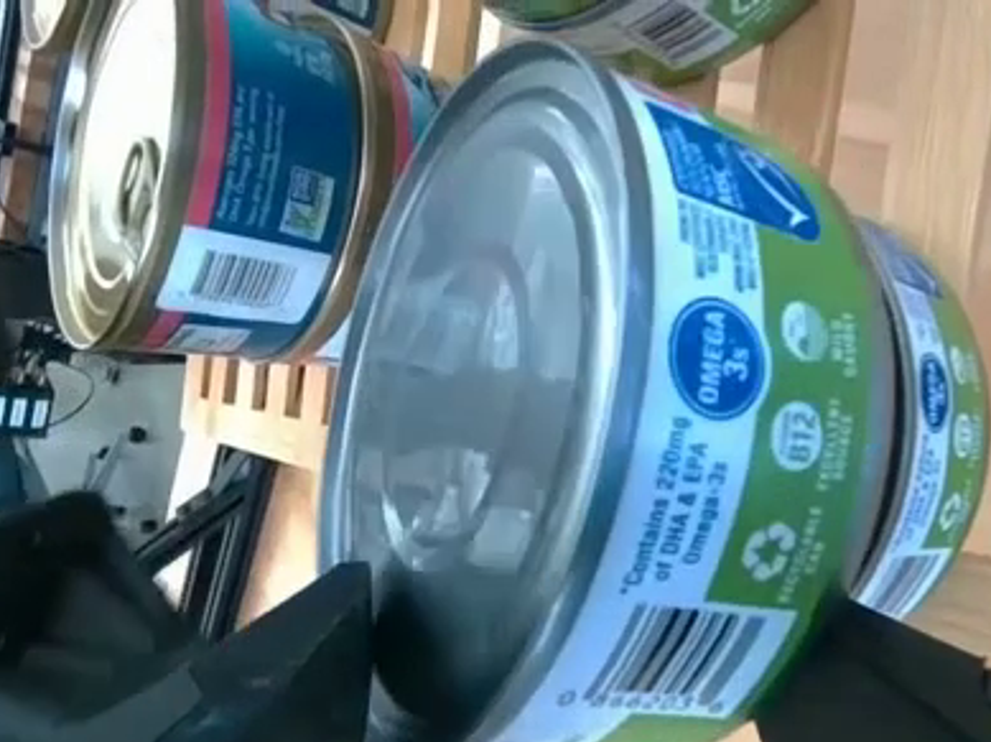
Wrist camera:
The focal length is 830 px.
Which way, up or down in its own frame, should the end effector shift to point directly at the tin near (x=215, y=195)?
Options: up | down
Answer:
up
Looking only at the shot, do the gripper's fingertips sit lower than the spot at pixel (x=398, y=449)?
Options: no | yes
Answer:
yes
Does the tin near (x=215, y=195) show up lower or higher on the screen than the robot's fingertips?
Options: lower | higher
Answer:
higher
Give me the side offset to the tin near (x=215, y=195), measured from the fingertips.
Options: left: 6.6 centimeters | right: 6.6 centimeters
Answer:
left: 6.6 centimeters
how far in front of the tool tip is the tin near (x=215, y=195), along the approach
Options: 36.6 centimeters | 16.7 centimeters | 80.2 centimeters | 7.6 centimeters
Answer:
7.6 centimeters
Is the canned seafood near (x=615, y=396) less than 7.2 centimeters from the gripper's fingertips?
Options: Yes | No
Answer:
Yes
